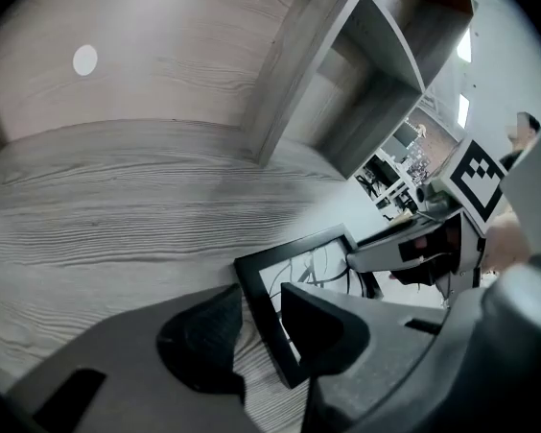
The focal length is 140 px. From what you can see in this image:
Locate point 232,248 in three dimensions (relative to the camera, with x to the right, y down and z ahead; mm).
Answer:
(-35, 30, 131)

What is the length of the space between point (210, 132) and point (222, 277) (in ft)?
0.773

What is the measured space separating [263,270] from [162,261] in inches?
3.50

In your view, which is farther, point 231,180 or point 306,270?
point 231,180

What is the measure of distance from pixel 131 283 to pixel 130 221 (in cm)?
5.6

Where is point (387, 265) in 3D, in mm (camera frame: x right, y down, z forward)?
(114, 48, 118)

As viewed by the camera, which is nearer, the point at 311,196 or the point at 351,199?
the point at 311,196

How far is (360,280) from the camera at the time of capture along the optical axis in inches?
6.57

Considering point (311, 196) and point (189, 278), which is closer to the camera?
point (189, 278)

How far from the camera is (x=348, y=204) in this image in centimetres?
27.9

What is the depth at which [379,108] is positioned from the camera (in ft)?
0.825

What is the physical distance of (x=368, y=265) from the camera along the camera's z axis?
0.134 m

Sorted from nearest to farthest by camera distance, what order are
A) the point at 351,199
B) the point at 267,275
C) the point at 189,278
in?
the point at 189,278 → the point at 267,275 → the point at 351,199

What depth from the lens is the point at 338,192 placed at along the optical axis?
289 mm

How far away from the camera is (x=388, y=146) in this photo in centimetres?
168.7

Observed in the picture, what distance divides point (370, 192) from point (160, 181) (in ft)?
9.328

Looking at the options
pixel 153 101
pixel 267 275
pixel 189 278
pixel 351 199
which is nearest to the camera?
pixel 189 278

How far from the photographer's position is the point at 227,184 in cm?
17.0

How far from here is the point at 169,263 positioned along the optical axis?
0.323 ft

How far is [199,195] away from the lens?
0.145 m

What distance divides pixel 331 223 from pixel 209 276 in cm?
18.6

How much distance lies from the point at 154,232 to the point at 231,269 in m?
0.076

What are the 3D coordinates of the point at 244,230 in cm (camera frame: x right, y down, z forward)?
(-2.7, 1.5, 14.6)
